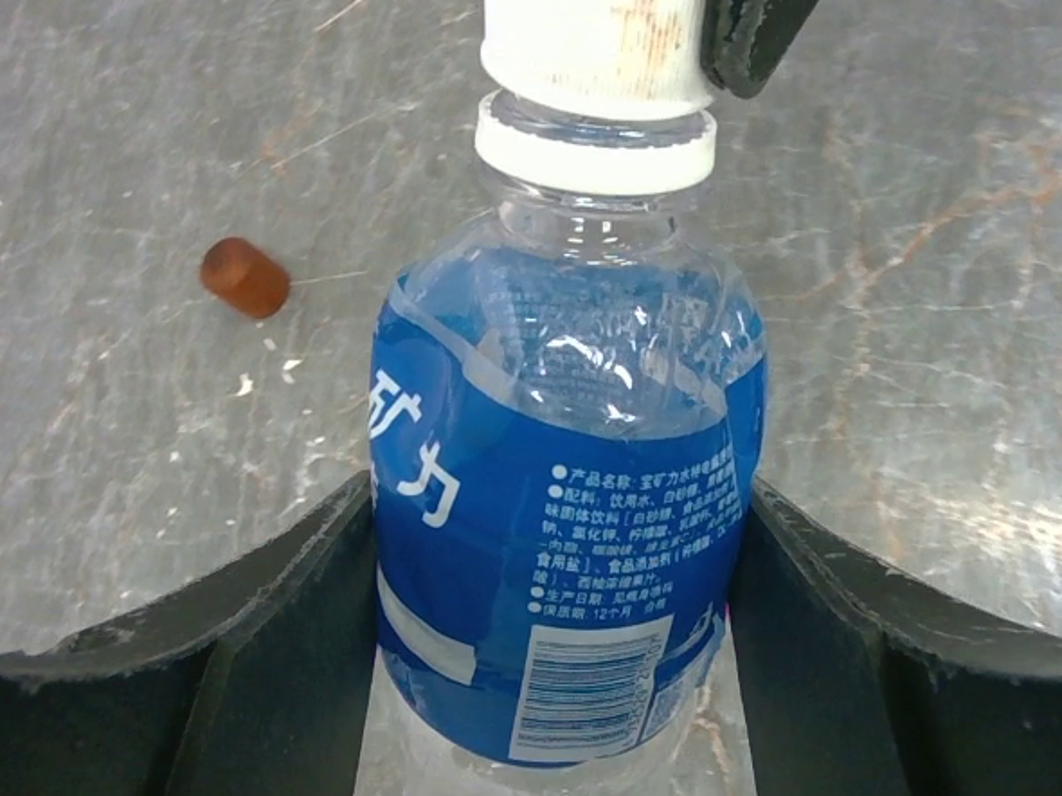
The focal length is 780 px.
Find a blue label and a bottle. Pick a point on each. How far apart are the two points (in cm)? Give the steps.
Blue label: at (560, 533), depth ~ 9.9 cm
Bottle: at (566, 391), depth ~ 9.5 cm
Difference across the image ~ 1.8 cm
Depth difference = 9.9 - 9.5 = 0.4 cm
Distance = sqrt(difference across the image**2 + depth difference**2) = sqrt(1.8**2 + 0.4**2) = 1.8 cm
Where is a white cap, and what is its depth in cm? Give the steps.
Position in the image: (593, 26)
Edges: (485, 39), (699, 39)
Size in pixels = 699 - 485 = 214 px
Real size ~ 2.4 cm
Distance = focal length * real size / size in pixels = 780 * 2.4 / 214 = 8.7 cm
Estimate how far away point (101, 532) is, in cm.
35.6
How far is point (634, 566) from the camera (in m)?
0.102
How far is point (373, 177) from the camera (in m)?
0.382
